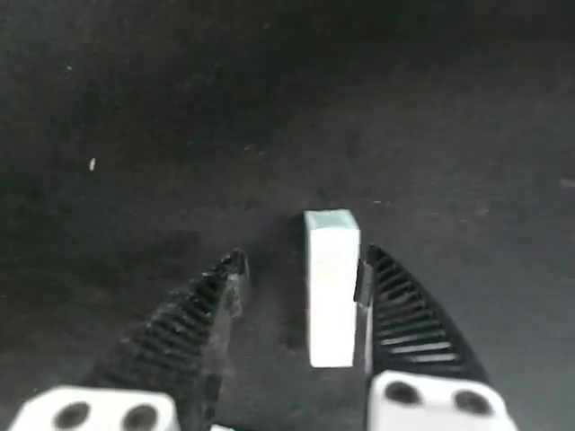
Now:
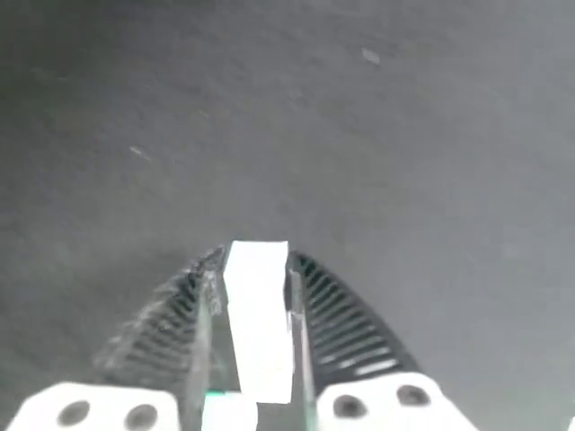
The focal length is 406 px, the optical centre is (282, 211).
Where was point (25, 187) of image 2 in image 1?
[200, 244]
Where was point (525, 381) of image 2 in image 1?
out of view
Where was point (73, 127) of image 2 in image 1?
[259, 201]
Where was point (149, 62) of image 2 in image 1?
[348, 155]
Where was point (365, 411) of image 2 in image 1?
on the gripper
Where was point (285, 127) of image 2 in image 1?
[456, 233]
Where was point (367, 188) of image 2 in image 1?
[516, 303]
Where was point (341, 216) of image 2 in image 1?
[480, 324]
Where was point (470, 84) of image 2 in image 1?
out of view
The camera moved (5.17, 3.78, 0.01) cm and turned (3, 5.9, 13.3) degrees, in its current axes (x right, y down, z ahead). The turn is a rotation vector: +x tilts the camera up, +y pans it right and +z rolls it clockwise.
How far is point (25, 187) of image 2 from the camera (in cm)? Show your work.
In image 1: (200, 244)
Lens distortion: small
Without the rotation = (200, 244) rotated by (-3, -5.9, -13.3) degrees = (168, 290)
Parallax in x = 168 - 25 = 143 px
Pixels from centre = 168 - 282 = -114 px
Depth = (focal length · move right - pixels from centre · move ahead) / parallax = (406 · 5.17 - (-114) · 0.01) / 143 = (2099.02 - (-1.14)) / 143 = 2100.16 / 143 = 14.7 cm
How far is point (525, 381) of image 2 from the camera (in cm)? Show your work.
In image 1: out of view, so can't triangulate
Estimated depth ≈ 26.1 cm
